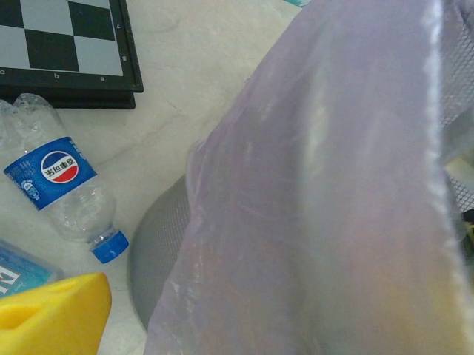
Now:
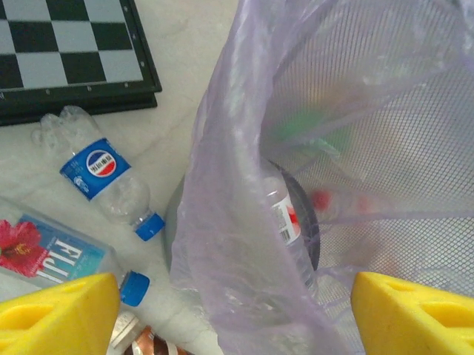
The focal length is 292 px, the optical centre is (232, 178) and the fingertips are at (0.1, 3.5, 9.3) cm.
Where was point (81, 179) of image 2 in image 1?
[32, 184]
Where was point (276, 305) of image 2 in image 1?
out of view
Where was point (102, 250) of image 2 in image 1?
[47, 273]
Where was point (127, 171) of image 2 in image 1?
[91, 180]
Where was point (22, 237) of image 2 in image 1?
out of view
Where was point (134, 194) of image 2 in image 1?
[96, 208]
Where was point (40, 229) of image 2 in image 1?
out of view
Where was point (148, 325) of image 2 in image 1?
out of view
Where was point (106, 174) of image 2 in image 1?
[64, 180]
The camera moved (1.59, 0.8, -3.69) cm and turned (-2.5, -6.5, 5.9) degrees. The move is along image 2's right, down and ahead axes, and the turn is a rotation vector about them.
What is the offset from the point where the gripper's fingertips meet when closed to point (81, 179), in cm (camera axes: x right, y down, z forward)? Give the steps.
In image 1: (32, 184)
Lens distortion: small
With the camera's turn undone = (32, 184) rotated by (2.5, 6.5, -5.9) degrees = (78, 189)
Shift in y = 189 - 179 = 10 px
Pixels from centre = 189 - 178 = 11 px
Depth = (focal length * move down - pixels from centre * move ahead) / shift = (292 * 0.8 - 11 * (-3.69)) / 10 = (233.6 - (-40.59)) / 10 = 274.19 / 10 = 27.4 cm
Right of the camera: about -14.3 cm
Down from the camera: about 0.1 cm
Offset = (right, down, depth) - fingertips = (-14.3, 0.1, 27.4) - (0.1, 3.5, 9.3) = (-14.4, -3.4, 18.1) cm
Is that point where the fingertips would close? no
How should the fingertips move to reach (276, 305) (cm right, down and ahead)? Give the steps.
In image 1: out of view, so can't triangulate
Estimated depth: about 8.4 cm
Right of the camera = (x - centre x) * depth / focal length = (276 - 232) * 8.4 / 292 = 1.3 cm
Down from the camera = (y - centre y) * depth / focal length = (305 - 178) * 8.4 / 292 = 3.7 cm
Offset = (right, down, depth) - fingertips = (1.3, 3.7, 8.4) - (0.1, 3.5, 9.3) = (1.2, 0.2, -0.9) cm
Is that point where the fingertips would close? yes
